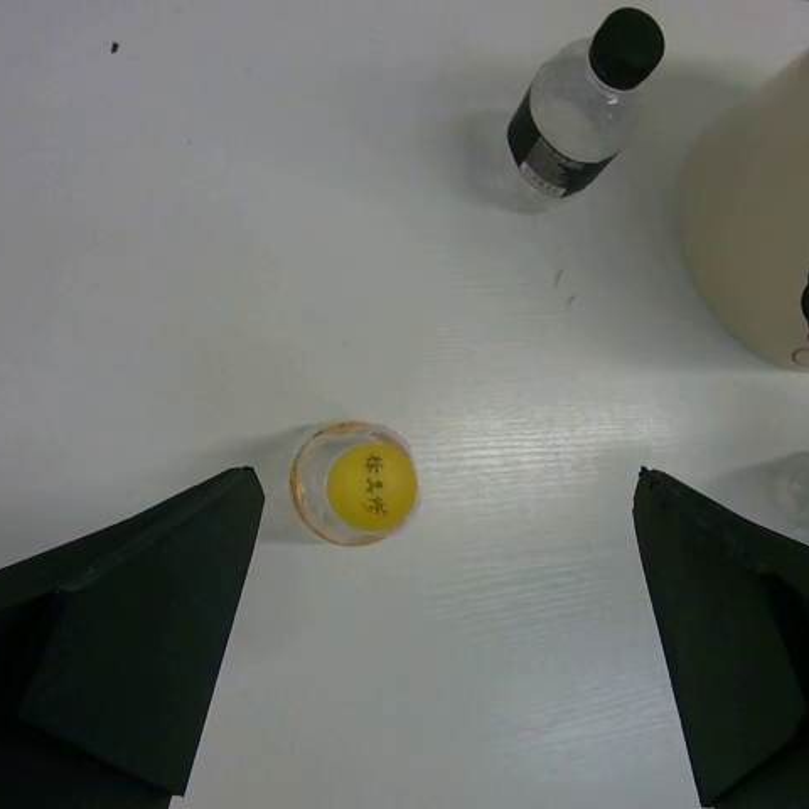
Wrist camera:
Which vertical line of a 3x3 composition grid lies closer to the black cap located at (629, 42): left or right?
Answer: Right.
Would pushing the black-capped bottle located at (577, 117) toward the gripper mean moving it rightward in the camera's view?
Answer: No.
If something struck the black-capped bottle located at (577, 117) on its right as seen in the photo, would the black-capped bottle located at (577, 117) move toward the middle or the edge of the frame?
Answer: The middle.
